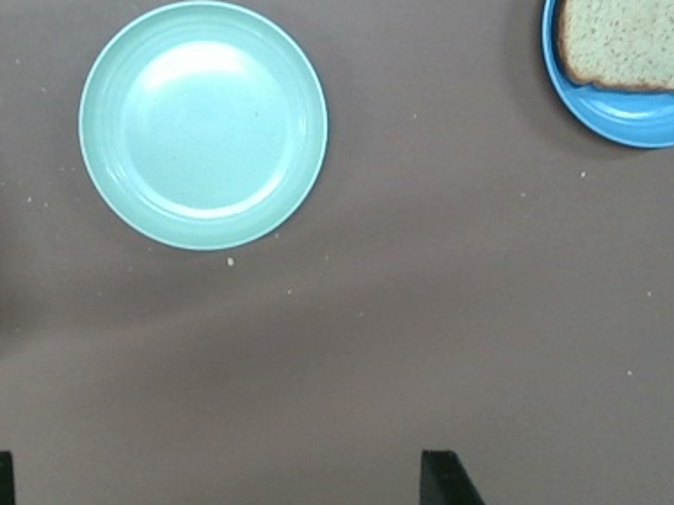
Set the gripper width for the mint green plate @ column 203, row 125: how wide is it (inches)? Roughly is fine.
I'd estimate 8 inches.
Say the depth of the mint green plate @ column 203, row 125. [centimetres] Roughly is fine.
I'd estimate 57 centimetres.
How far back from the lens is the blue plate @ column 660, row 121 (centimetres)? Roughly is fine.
57 centimetres from the camera.
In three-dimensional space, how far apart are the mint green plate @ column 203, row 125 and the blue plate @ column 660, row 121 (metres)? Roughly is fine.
Roughly 0.38 metres in a straight line.
